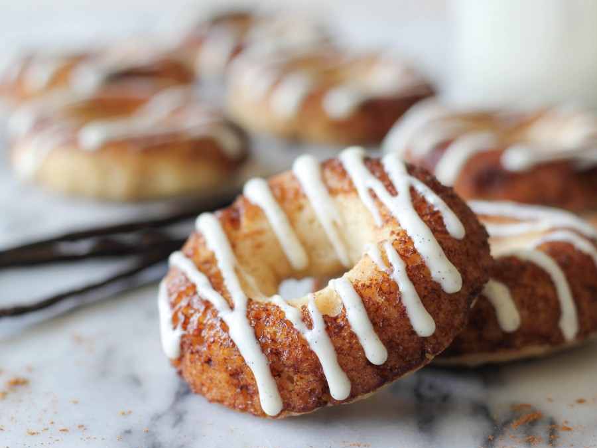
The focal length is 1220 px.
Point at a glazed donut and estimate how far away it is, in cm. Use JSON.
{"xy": [341, 318], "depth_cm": 27.2}
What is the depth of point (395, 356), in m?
0.270
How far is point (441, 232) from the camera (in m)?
0.279
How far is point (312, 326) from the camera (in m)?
0.272
